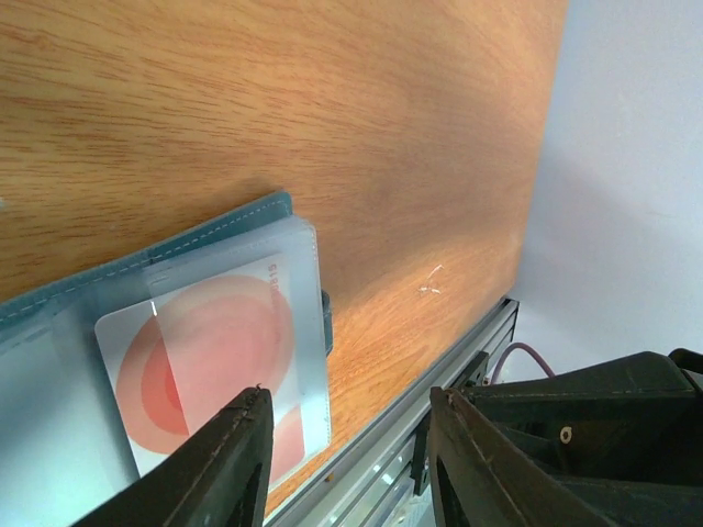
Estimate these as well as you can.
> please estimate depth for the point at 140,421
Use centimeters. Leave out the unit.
10.7
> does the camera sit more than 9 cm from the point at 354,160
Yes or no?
yes
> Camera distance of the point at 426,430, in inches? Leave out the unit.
13.7
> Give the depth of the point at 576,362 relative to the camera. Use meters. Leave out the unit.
0.658
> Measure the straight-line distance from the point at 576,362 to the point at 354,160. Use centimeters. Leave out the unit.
61.8
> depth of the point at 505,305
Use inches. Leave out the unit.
25.8
